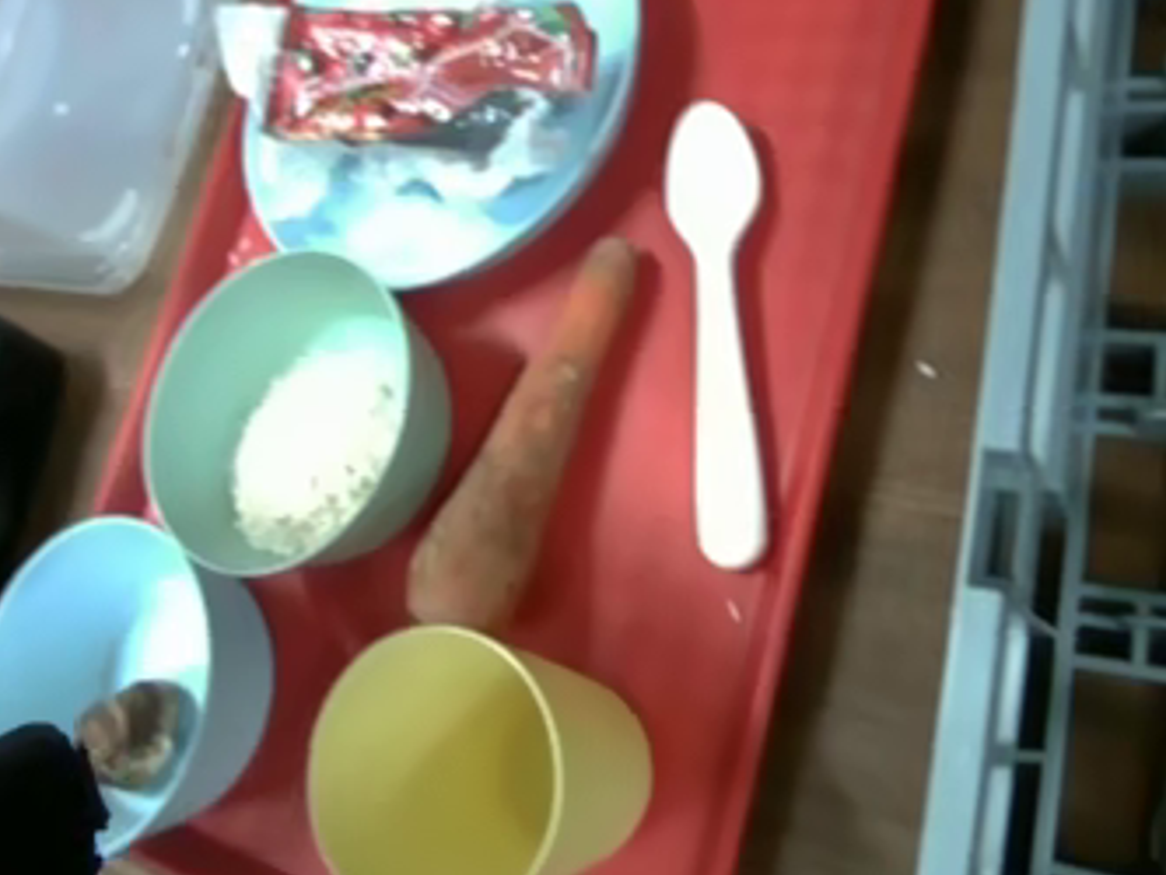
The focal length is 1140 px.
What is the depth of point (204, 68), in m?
0.539
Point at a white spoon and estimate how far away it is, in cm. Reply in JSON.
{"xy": [716, 159], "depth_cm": 39.3}
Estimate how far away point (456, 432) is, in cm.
41.9
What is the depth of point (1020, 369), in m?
0.241
